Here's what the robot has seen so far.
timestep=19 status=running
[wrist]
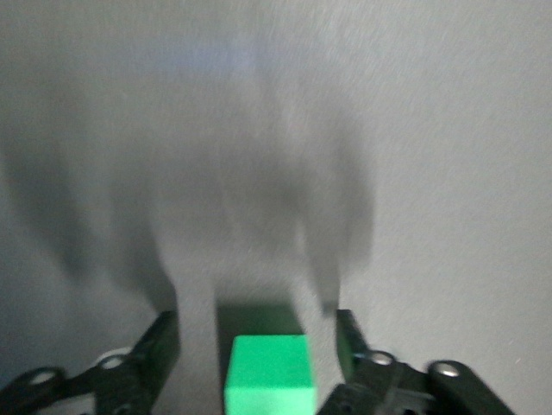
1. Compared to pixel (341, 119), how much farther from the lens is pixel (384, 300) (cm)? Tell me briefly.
Pixel (384, 300) sits 2.4 centimetres further back.
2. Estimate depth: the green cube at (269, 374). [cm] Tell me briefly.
13.8 centimetres from the camera.
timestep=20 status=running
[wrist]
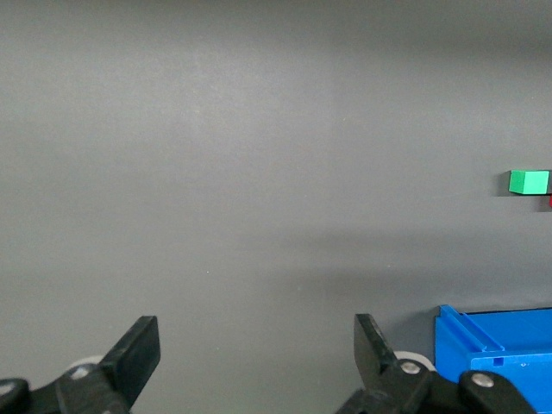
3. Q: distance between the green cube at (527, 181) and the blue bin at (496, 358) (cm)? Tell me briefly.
I get 27.7 centimetres.
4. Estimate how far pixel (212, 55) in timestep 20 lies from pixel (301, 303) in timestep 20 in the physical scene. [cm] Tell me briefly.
Somewhere around 43.3 centimetres.
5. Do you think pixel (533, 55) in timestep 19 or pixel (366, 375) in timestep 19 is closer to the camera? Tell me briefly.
Pixel (366, 375) in timestep 19, by the look of it.
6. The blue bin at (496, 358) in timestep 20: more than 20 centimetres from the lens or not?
Yes
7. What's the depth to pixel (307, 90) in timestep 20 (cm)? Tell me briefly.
52.7 centimetres.
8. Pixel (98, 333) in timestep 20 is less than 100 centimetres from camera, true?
Yes
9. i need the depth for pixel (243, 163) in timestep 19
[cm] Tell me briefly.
Close to 14.5 centimetres.
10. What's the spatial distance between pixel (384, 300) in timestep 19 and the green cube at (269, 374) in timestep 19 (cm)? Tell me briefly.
roughly 6.7 centimetres
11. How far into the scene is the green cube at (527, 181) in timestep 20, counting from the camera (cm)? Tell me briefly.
Its depth is about 52.5 centimetres.
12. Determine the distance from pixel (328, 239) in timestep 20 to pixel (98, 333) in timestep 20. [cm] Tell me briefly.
44.3 centimetres or so.
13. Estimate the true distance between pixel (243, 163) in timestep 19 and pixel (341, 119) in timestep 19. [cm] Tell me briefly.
Just about 4.6 centimetres.
